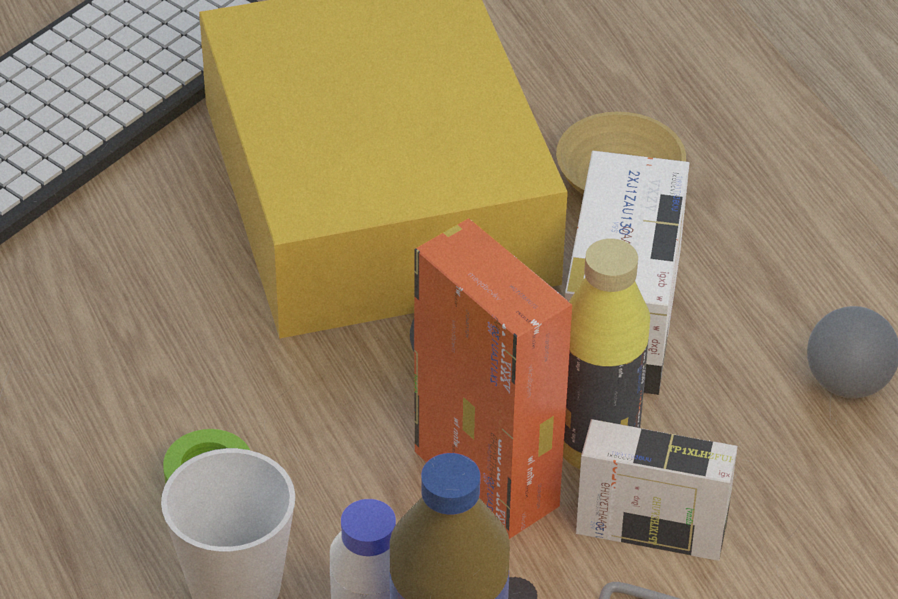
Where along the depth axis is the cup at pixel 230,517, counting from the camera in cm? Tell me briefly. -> Close to 149 cm.
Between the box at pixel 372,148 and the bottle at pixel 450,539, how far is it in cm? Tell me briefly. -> Around 38 cm, point to point.
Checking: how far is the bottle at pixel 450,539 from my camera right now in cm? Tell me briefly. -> Maybe 132 cm.
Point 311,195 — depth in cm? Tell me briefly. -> Depth: 160 cm.
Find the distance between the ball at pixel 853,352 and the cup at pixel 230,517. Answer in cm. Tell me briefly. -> Roughly 39 cm in a straight line.
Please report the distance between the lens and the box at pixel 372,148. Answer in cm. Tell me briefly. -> About 163 cm from the camera.
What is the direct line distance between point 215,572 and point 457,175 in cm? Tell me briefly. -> They're about 32 cm apart.
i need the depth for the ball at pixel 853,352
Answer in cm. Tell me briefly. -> The ball at pixel 853,352 sits about 156 cm away.
